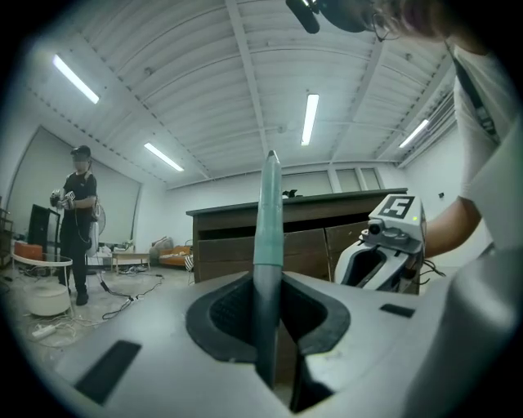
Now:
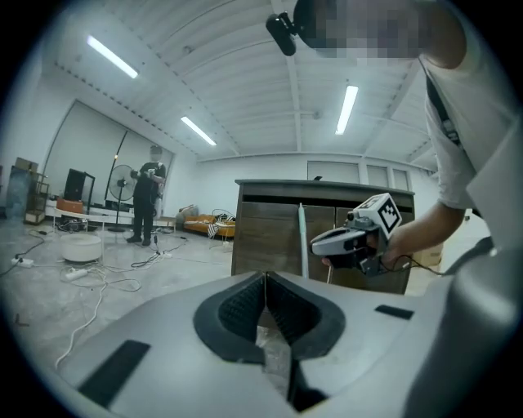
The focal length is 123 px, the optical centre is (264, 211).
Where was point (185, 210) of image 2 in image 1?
[158, 243]
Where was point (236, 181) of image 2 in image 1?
[189, 213]
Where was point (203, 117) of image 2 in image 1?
[167, 143]
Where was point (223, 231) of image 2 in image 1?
hidden
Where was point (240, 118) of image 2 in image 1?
[206, 141]
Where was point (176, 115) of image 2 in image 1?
[140, 142]
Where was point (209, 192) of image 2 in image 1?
[182, 221]
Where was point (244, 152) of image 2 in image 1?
[214, 174]
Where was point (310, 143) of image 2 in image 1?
[279, 158]
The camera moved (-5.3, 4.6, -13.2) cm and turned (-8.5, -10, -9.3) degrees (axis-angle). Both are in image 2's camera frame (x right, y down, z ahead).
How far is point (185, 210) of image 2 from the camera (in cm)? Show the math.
In image 1: (158, 243)
Lens distortion: too large to triangulate
Depth ~ 355.3 cm
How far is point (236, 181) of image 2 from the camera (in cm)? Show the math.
In image 1: (189, 213)
Lens distortion: too large to triangulate
Depth ~ 53.0 cm
